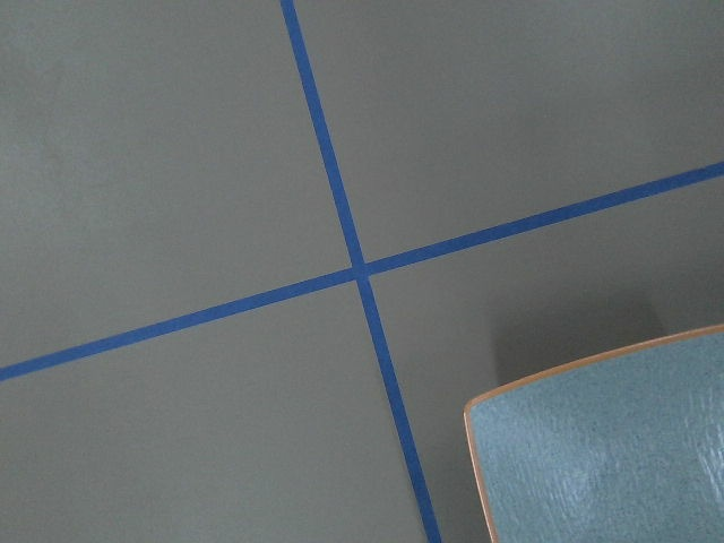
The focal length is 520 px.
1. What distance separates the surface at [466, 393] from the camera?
410 millimeters
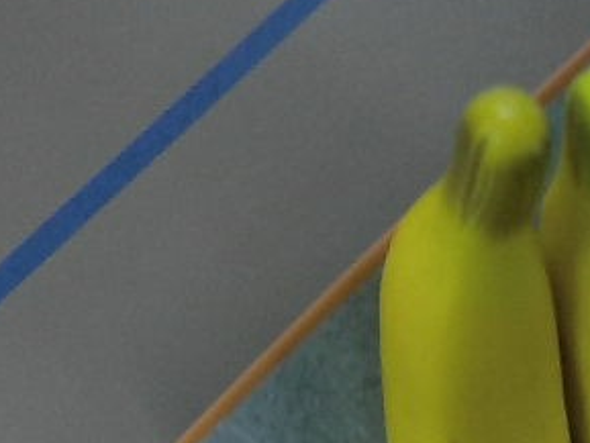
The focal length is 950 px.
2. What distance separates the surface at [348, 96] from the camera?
306 millimeters
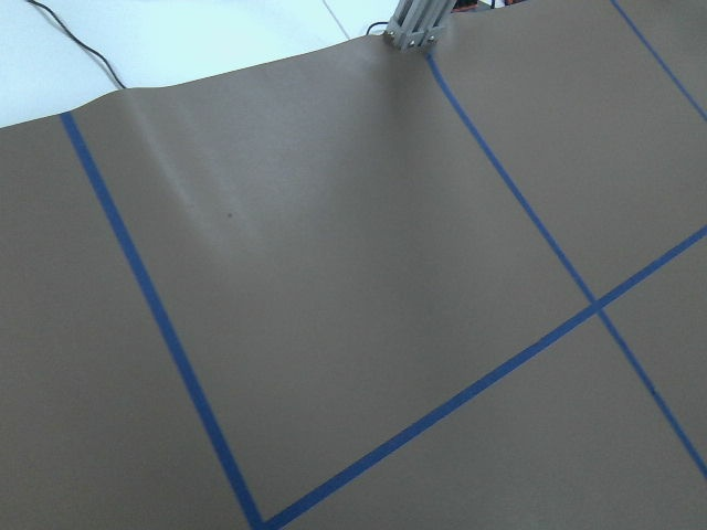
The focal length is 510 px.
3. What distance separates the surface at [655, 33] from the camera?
802 millimeters
